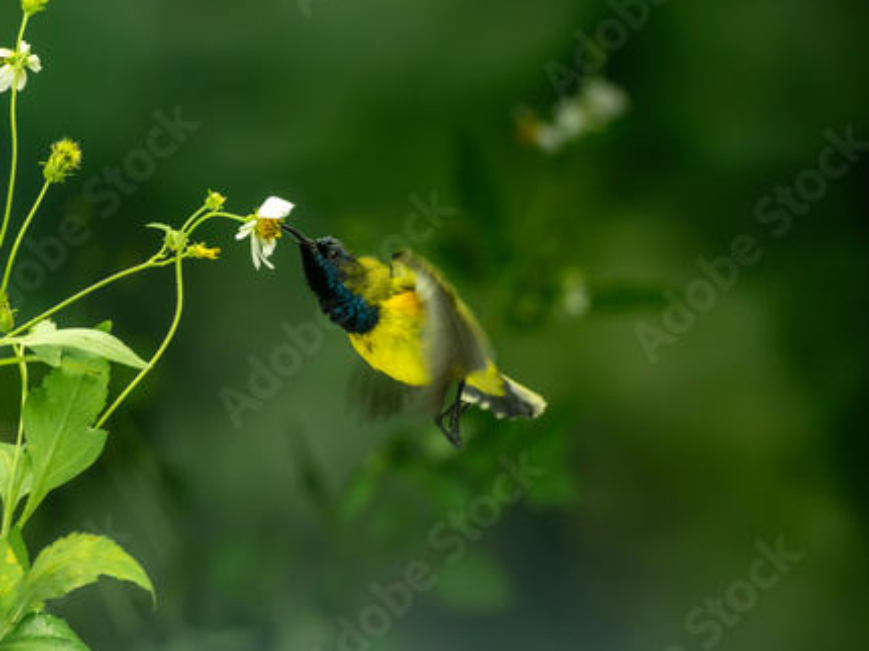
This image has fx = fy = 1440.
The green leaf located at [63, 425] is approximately 3 centimetres in width.
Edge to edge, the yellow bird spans 4 centimetres.
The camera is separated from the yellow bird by 49 centimetres.
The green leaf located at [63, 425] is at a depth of 44 centimetres.
